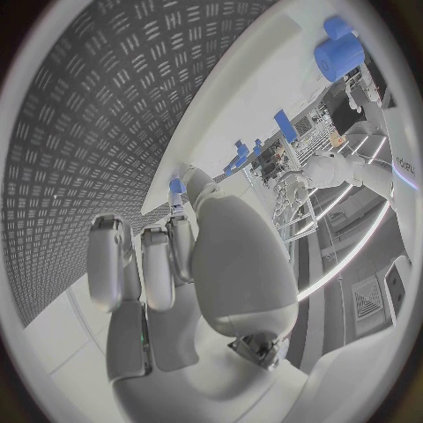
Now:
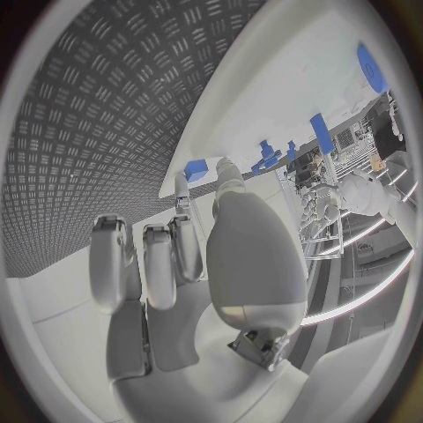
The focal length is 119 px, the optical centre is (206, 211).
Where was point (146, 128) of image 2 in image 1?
[138, 137]
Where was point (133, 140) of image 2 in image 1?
[124, 151]
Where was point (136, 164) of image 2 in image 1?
[123, 178]
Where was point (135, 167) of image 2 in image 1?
[122, 182]
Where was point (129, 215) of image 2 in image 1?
hidden
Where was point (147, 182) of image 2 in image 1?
[131, 198]
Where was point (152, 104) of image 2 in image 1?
[148, 112]
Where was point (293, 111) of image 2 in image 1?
[261, 111]
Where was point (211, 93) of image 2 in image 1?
[200, 102]
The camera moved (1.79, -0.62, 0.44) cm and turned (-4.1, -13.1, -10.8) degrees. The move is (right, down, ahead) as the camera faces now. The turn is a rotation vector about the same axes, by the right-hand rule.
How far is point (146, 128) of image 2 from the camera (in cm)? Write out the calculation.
In image 1: (138, 137)
Lens distortion: too large to triangulate
Estimated depth: about 6.3 cm
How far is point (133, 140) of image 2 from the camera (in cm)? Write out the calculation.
In image 1: (124, 151)
Lens distortion: too large to triangulate
Estimated depth: about 6.5 cm
